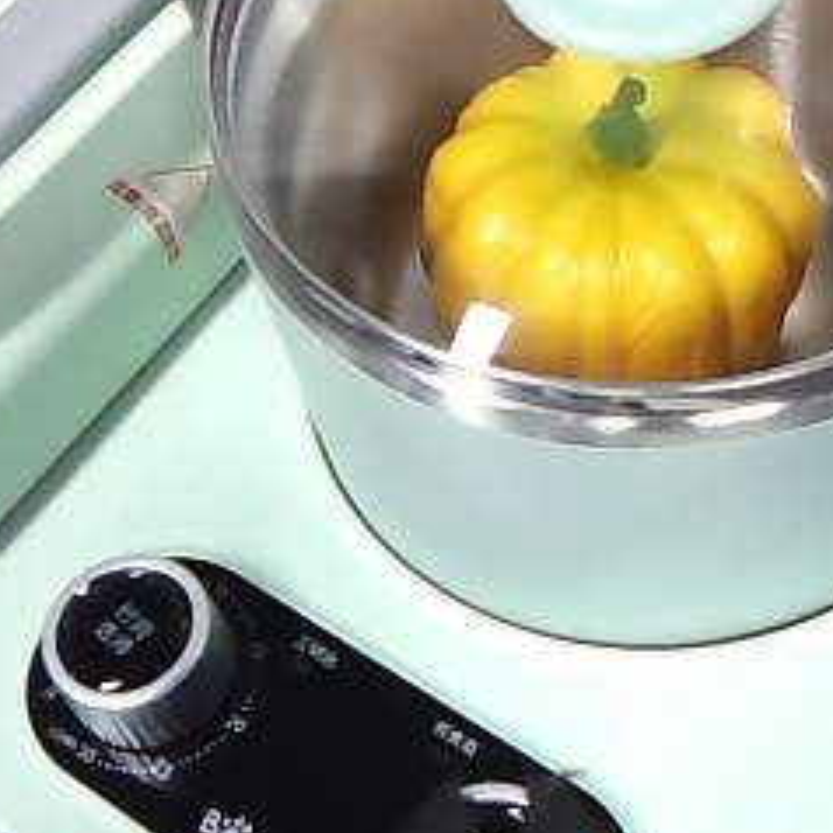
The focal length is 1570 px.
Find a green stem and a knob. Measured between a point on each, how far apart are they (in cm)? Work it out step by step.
Green stem: at (617, 131), depth ≈ 30.9 cm
Knob: at (134, 649), depth ≈ 29.8 cm
Difference in the image plane ≈ 13.6 cm
Depth difference = 30.9 - 29.8 = 1.1 cm
Straight-line distance = √(difference in the image plane² + depth difference²) = √(13.6² + 1.1²) = 13.6 cm
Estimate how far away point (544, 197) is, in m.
0.308
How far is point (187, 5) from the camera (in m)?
0.345
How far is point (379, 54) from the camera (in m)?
0.316
